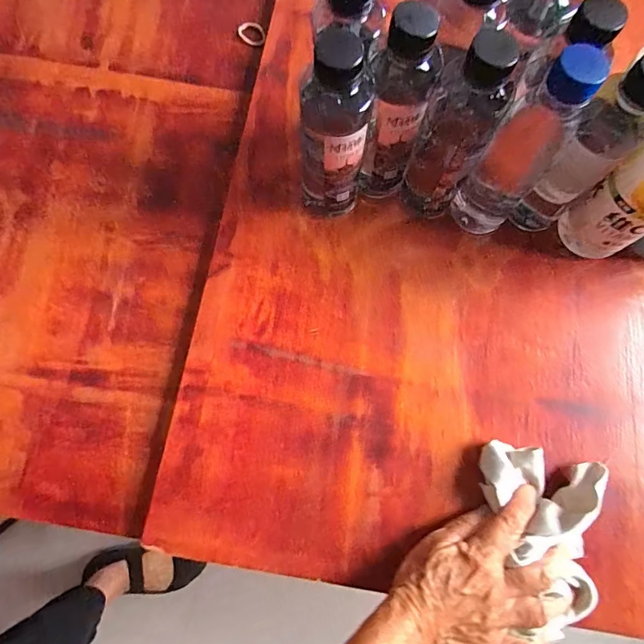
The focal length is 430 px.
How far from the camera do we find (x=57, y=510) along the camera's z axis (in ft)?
1.24

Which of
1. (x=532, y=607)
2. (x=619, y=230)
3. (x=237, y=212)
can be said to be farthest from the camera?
(x=237, y=212)

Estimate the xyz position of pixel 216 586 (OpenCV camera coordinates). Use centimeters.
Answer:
(-18.9, 47.5, 77.7)

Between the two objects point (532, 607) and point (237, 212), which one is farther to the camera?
point (237, 212)

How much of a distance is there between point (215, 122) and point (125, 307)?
0.23 meters

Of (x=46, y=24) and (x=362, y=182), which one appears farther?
(x=46, y=24)

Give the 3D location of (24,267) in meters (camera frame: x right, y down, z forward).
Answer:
(-0.297, -0.055, 0.432)

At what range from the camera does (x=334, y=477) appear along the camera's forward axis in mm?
373

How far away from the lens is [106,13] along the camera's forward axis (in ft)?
1.68

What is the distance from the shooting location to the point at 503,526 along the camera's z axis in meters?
0.34

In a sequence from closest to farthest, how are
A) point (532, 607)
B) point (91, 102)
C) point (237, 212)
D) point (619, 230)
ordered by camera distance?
point (532, 607) < point (619, 230) < point (237, 212) < point (91, 102)

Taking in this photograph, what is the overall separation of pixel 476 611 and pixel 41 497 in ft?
1.21

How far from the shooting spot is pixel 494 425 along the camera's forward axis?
38.7 cm

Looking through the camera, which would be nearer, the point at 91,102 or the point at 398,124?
the point at 398,124

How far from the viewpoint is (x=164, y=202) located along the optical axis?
455 mm

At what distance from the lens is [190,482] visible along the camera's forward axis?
368mm

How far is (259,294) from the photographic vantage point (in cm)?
41.1

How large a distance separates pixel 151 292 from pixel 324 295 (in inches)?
6.76

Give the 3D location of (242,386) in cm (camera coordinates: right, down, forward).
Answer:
(-7.2, 5.8, 39.0)

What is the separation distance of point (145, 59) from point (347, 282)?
0.36 m

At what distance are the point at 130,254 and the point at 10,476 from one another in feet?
0.75

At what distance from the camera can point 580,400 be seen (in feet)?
1.30

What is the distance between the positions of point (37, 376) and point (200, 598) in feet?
1.87
